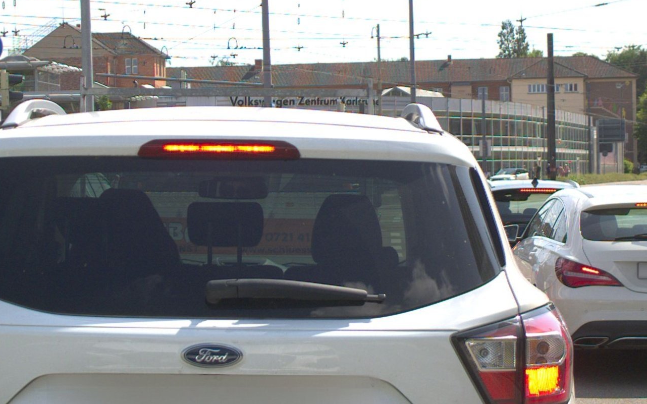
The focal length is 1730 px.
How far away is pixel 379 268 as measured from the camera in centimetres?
368

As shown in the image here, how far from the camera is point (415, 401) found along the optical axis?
11.8 feet

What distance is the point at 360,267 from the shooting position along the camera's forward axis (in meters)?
3.57

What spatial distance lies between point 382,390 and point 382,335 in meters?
0.12

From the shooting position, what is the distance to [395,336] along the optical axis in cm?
362

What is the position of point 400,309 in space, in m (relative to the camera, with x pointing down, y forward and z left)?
(0.22, 3.59, -0.16)

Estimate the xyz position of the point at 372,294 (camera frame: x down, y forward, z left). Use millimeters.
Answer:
(190, 3555, -101)

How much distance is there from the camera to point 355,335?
11.7ft

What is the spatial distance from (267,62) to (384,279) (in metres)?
69.2

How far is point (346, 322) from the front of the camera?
3581mm

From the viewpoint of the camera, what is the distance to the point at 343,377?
3.53m

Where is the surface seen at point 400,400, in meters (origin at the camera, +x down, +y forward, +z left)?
(0.41, 3.58, -0.16)

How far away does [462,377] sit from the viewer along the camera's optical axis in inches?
143

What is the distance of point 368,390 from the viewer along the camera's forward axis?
11.8 feet
